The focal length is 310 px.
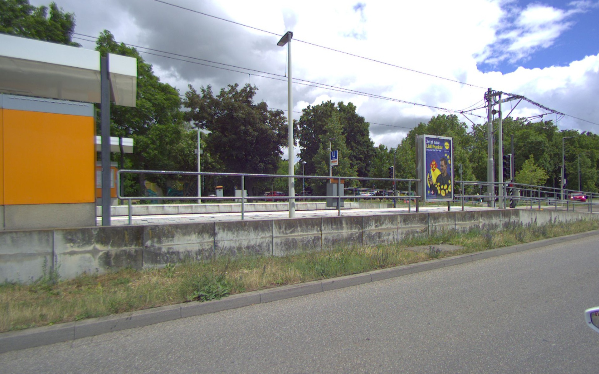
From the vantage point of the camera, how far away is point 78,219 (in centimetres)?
492

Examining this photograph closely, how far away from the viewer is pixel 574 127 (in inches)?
2697

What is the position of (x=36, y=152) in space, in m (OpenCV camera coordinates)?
(-4.03, -0.53, 4.65)

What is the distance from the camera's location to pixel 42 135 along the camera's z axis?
185 inches

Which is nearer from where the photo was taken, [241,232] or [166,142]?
[241,232]

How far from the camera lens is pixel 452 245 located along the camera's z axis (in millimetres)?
7584

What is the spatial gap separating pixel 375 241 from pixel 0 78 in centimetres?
802

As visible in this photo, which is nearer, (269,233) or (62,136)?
(62,136)

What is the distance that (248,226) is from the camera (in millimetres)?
6126

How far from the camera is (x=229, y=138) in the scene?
72.4 ft

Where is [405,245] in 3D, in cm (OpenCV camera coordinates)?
(254, 133, 749)

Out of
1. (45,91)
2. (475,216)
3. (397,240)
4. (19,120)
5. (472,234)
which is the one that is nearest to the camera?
(19,120)

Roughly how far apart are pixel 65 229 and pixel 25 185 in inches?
33.4

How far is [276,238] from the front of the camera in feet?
21.3

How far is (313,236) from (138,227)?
11.4 ft

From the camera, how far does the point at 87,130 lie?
4.96 metres

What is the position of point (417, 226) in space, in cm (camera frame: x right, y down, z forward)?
(320, 99, 849)

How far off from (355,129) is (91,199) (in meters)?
35.0

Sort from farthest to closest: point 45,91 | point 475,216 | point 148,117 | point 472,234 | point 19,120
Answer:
point 148,117, point 475,216, point 472,234, point 45,91, point 19,120

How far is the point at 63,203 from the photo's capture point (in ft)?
15.9

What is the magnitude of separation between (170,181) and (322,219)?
95.3 feet

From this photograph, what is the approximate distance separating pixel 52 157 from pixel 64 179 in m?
0.36
